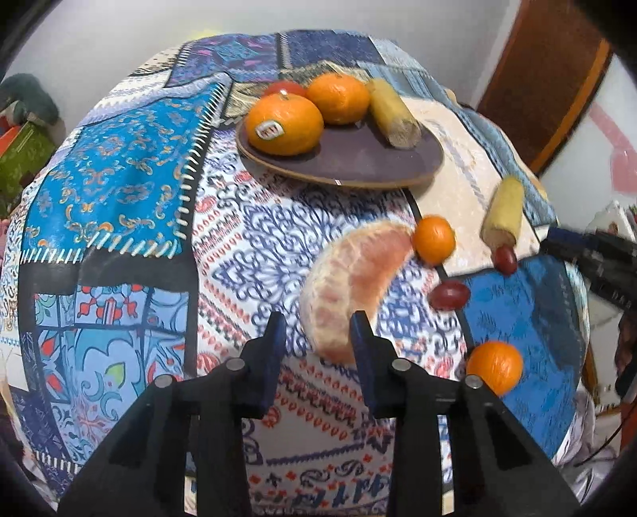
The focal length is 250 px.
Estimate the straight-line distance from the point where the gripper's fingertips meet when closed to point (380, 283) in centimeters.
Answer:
4.1

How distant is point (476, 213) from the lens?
0.635 ft

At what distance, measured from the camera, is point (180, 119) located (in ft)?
0.73

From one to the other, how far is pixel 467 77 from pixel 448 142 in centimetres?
198.4

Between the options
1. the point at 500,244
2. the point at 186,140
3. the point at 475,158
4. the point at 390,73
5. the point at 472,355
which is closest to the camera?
the point at 472,355

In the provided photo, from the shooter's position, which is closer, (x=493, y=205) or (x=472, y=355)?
(x=472, y=355)

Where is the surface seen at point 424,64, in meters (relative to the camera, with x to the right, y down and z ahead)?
(0.721, -1.320, 1.176)

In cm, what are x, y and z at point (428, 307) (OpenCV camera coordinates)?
(6.9, 3.2, 14.1)

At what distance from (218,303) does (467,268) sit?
0.17m

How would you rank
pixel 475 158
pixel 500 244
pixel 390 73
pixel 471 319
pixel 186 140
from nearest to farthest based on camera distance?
pixel 471 319 → pixel 500 244 → pixel 186 140 → pixel 475 158 → pixel 390 73

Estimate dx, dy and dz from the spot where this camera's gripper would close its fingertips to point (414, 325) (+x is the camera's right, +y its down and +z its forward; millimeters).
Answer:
(57, 7, 4)

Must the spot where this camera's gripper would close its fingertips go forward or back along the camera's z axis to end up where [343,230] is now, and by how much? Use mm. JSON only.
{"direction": "forward", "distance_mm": 36}

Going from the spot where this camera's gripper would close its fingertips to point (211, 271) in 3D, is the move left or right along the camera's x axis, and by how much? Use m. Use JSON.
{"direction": "left", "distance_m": 0.066}

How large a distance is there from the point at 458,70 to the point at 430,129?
6.091ft

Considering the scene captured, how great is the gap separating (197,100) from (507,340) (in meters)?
0.40

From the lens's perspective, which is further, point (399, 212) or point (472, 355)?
point (399, 212)

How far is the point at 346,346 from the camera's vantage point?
11.5 centimetres

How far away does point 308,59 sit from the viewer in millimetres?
337

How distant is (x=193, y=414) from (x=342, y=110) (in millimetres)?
246

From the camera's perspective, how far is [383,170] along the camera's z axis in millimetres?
185

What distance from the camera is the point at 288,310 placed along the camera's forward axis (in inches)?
5.28

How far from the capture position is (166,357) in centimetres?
10.5

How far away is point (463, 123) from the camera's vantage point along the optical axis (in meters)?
0.28

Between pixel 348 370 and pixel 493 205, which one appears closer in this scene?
pixel 348 370

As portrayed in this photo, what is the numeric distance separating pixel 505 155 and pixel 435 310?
29.4cm

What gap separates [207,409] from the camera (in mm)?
53

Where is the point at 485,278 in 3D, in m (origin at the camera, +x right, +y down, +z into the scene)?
(0.127, 0.017, 0.156)
